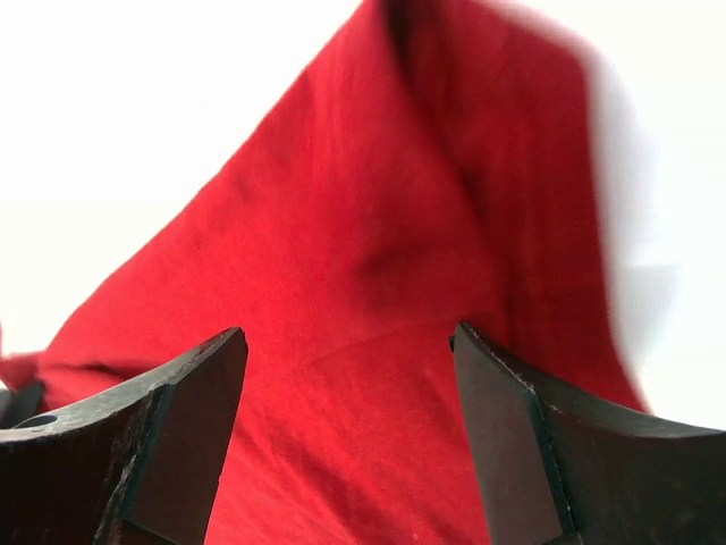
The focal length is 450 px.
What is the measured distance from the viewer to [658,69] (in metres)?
0.106

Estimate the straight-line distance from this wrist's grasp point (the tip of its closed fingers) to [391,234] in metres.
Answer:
0.037

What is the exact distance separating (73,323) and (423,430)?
11.16 inches

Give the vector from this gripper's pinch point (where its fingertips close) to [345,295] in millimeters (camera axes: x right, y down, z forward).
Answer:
(-3, -11, 30)

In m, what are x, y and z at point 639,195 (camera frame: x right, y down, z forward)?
(0.073, -0.021, 0.118)

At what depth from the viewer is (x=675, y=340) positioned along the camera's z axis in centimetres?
12.6

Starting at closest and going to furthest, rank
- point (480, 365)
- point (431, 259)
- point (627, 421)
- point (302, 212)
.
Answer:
point (627, 421)
point (480, 365)
point (431, 259)
point (302, 212)

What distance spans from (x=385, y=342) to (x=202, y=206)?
0.108 m

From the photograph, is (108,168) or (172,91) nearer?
(172,91)

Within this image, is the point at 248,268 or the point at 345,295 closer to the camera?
the point at 345,295

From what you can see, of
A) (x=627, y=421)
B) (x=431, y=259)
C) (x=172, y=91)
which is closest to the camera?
(x=627, y=421)

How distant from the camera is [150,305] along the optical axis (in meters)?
0.269

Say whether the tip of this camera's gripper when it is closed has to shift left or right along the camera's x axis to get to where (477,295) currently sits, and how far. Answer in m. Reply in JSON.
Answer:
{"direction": "right", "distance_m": 0.042}

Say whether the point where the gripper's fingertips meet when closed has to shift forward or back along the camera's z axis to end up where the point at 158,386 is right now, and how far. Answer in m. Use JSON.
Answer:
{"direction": "back", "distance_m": 0.056}

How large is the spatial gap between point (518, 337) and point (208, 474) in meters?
0.102

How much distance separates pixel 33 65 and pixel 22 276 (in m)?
0.231

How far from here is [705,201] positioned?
111mm

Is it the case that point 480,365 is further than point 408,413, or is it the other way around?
point 408,413

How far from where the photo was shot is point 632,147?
11.5cm

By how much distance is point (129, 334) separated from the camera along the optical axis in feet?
0.953

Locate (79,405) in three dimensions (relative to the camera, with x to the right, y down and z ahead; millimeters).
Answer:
(-55, 25, 85)

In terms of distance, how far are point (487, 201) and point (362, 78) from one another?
2.17 inches

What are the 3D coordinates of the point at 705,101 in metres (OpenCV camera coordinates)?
(0.080, -0.041, 0.104)

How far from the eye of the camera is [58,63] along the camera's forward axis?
0.246 metres

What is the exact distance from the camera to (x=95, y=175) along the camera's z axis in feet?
0.884

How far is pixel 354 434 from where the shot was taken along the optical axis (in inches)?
8.39

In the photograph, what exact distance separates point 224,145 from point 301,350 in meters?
0.098
